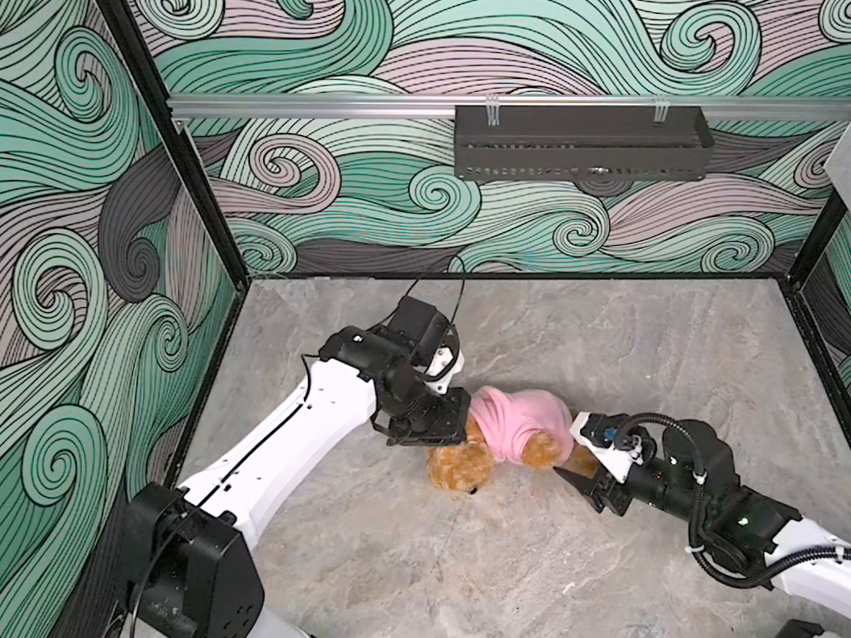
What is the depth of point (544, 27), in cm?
88.4
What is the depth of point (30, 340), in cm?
71.6
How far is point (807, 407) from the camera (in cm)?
103.3
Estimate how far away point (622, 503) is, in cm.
72.8
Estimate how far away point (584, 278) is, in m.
1.233
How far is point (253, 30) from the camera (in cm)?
88.6
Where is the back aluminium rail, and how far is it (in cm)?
(177, 106), 96.3 cm
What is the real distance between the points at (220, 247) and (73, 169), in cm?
39.6
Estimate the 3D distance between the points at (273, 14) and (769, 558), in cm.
96.0
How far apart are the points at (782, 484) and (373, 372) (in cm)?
72.3
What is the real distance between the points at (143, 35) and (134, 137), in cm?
15.1
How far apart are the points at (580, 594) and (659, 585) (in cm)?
11.5
